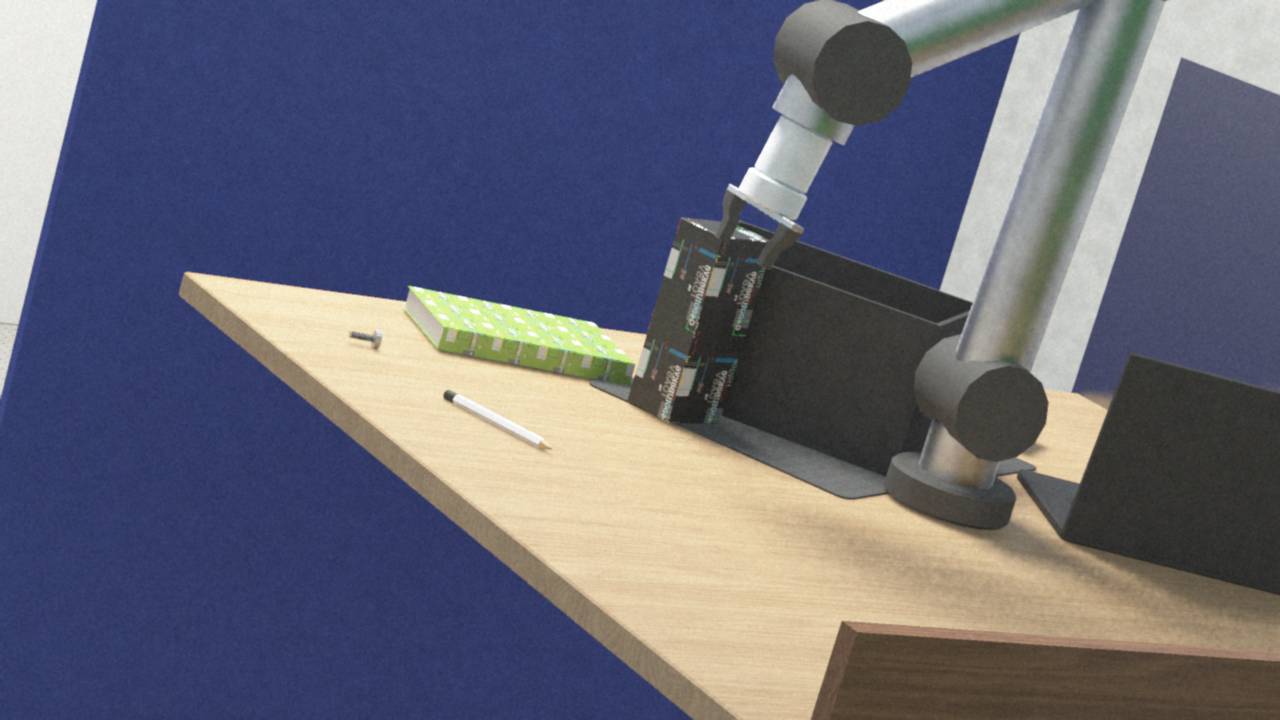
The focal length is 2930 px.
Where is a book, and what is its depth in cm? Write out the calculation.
Pixel: (518, 336)
Endpoints: (408, 314), (629, 358)
Size in pixels = sqrt((629 - 408)^2 + (358 - 314)^2) = 225 px
True size: about 24.2 cm
Distance = focal length * true size / size in pixels = 2930 * 24.2 / 225 = 315.1 cm
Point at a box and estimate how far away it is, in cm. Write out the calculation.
Pixel: (698, 323)
Endpoints: (670, 422), (723, 241)
Size in pixels = sqrt((723 - 670)^2 + (422 - 241)^2) = 189 px
True size: about 19.6 cm
Distance = focal length * true size / size in pixels = 2930 * 19.6 / 189 = 303.9 cm
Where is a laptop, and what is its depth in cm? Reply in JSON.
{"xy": [1178, 476], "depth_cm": 299.8}
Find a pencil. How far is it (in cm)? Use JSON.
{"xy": [496, 420], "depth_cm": 282.1}
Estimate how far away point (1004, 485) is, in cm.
301.7
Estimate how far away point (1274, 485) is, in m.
3.007
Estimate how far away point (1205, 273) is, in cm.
363.2
